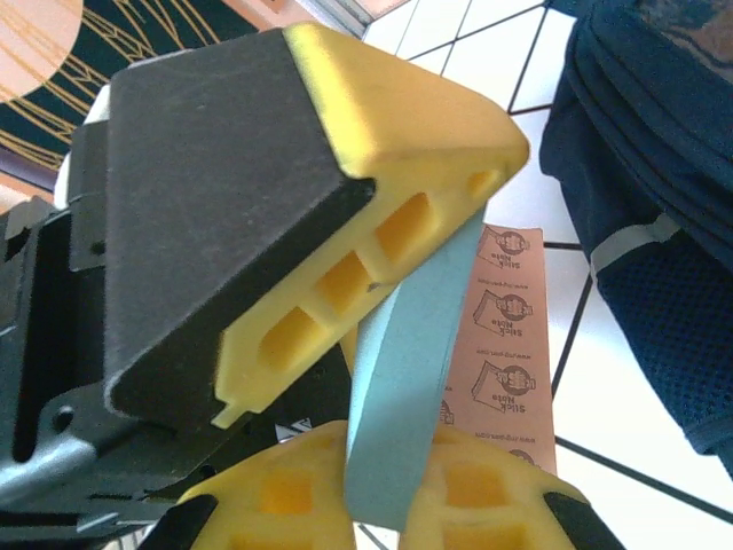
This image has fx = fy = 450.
the brown printed slip at [509, 332] camera depth:
121 mm
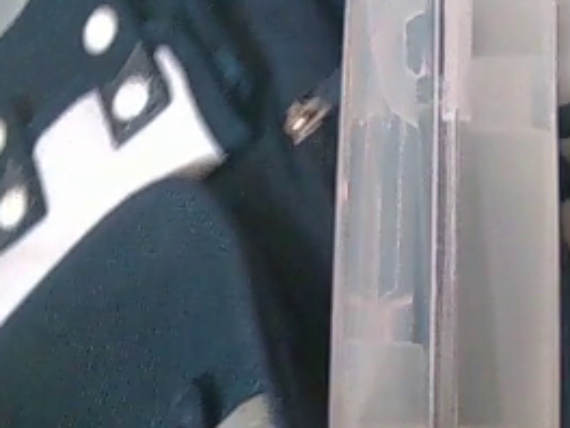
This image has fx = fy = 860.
point [419, 349] camera depth:
64 mm
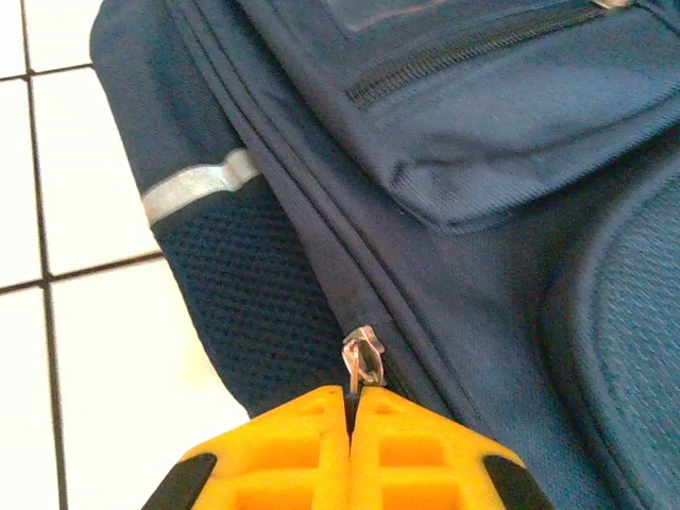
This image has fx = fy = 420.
point [510, 129] camera depth:
143 mm
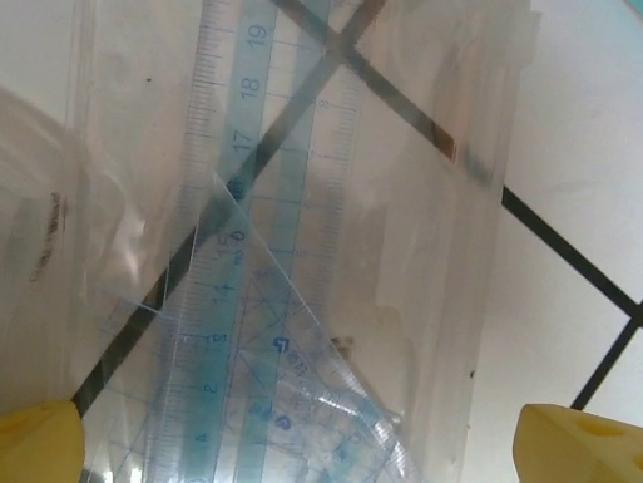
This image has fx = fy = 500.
point [4, 309] camera depth:
88 mm
